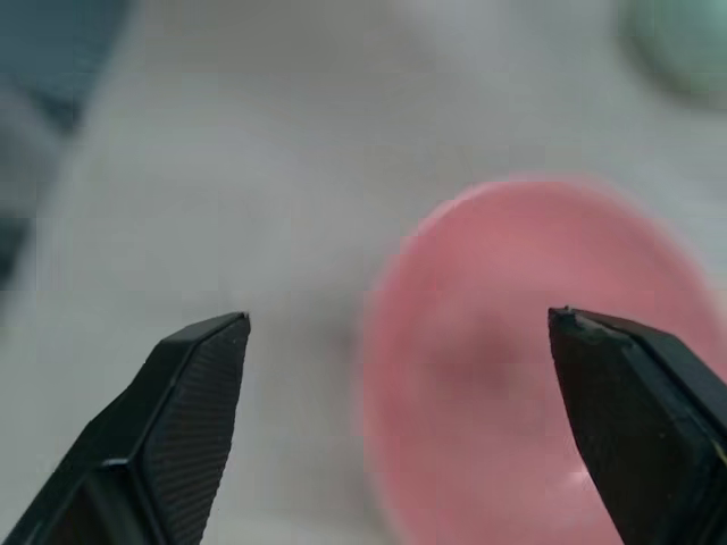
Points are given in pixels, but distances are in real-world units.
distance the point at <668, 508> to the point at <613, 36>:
29 cm
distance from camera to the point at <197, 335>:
8 cm
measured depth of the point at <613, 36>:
27 cm
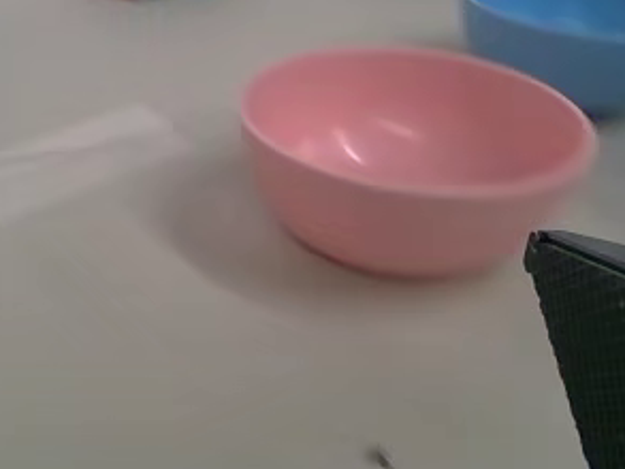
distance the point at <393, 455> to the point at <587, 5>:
36 cm
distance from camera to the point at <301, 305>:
31 cm
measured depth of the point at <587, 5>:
52 cm
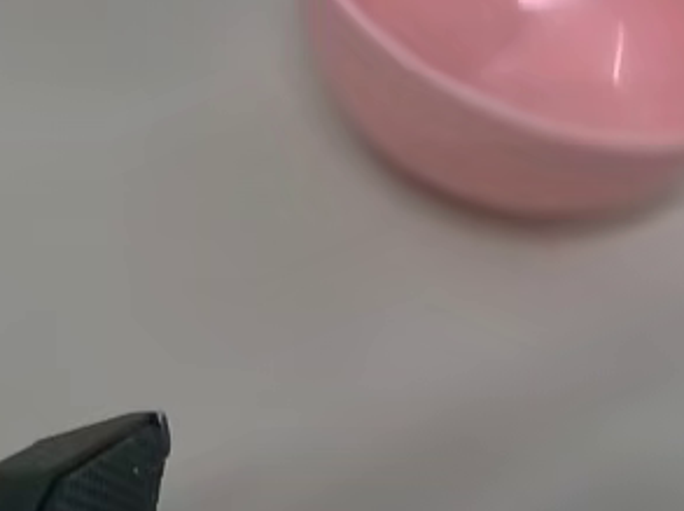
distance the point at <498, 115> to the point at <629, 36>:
11 cm
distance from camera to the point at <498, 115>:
20 cm
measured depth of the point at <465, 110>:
20 cm
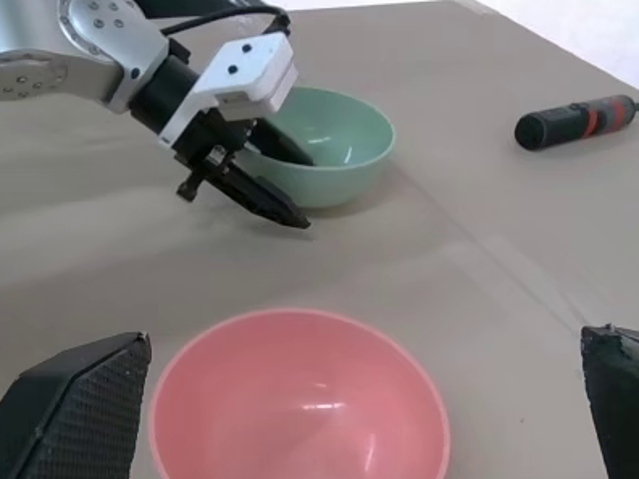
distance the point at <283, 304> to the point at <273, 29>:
17 cm
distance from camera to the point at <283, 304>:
40 cm
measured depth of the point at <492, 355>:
39 cm
